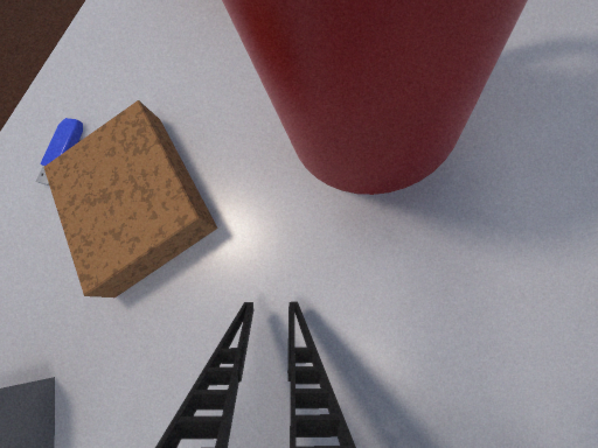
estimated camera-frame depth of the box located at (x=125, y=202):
6.5 inches.
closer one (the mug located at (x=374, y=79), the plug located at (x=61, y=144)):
The mug.
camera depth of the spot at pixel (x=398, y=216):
6.0 inches.
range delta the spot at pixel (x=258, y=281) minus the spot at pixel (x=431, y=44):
3.5 inches.
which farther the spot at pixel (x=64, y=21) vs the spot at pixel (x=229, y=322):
The spot at pixel (x=64, y=21).
